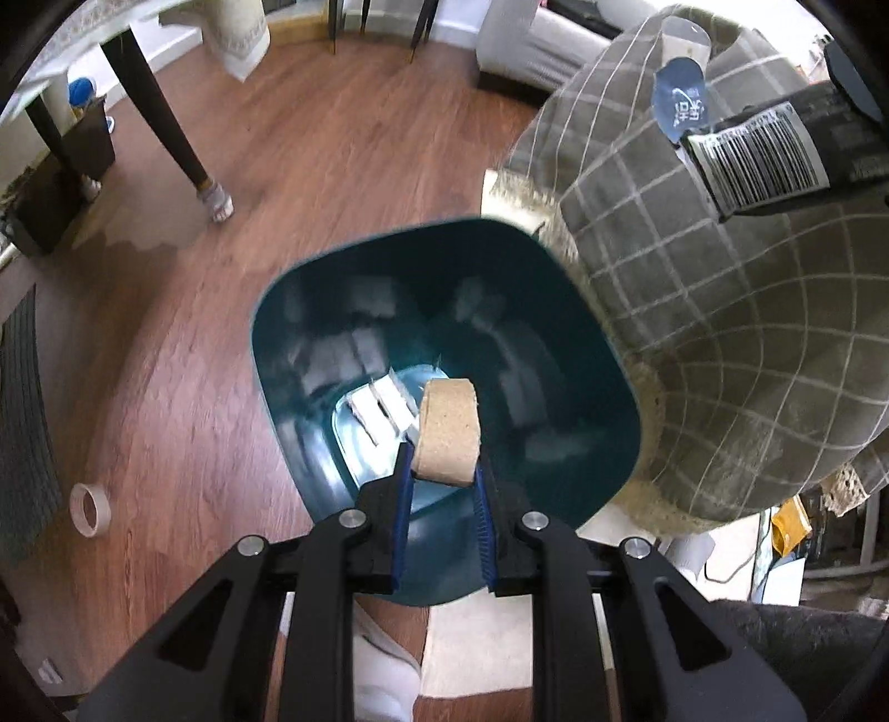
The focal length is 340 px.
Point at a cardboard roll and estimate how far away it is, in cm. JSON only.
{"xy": [449, 438], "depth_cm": 10.9}
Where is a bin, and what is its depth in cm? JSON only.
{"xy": [555, 289], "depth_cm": 25.3}
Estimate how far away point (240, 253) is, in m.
0.490
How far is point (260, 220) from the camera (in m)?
0.519
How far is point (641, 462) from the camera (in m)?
0.282
